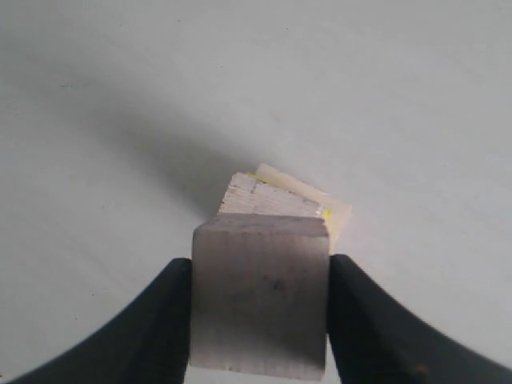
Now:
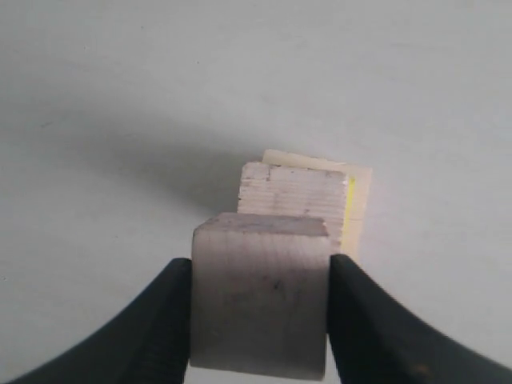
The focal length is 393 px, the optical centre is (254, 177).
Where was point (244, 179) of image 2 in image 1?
[231, 186]
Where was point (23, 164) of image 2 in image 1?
[33, 118]
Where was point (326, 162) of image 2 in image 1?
[311, 189]
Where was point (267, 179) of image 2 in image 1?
[251, 191]
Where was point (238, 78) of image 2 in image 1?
[253, 91]
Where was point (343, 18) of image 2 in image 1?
[362, 62]
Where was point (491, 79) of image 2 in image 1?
[481, 153]
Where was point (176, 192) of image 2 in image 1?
[169, 181]
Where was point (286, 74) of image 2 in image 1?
[297, 99]
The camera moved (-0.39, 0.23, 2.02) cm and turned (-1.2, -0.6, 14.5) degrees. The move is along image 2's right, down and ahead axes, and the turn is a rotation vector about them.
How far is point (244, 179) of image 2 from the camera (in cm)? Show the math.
In image 1: (231, 186)
Lens distortion: small
With the camera's turn undone = (231, 186) rotated by (1.2, 0.6, -14.5) degrees = (237, 183)
Parallax in x = 237 - 244 = -7 px, too small to triangulate
Depth ≈ 19.1 cm
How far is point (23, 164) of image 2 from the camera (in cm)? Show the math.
In image 1: (33, 118)
Lens distortion: small
With the camera's turn undone = (33, 118) rotated by (1.2, 0.6, -14.5) degrees = (29, 167)
Parallax in x = 29 - 23 = 6 px, too small to triangulate
Depth ≈ 44.1 cm
